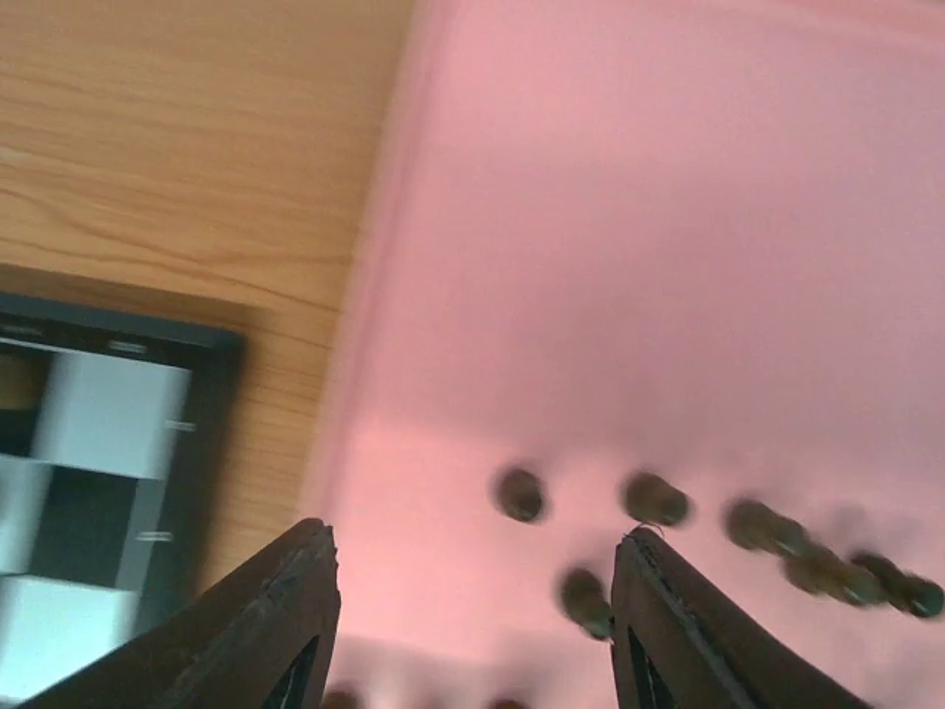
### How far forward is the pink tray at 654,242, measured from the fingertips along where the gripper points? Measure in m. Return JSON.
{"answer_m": 0.121}

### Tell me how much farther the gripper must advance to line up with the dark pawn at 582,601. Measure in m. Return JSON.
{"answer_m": 0.051}

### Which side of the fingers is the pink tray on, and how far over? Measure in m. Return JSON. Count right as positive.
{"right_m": 0.058}

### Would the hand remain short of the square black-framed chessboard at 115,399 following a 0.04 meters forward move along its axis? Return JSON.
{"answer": true}

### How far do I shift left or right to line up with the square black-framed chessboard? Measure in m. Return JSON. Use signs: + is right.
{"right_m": -0.106}

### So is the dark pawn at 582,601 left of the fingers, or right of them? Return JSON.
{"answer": "right"}

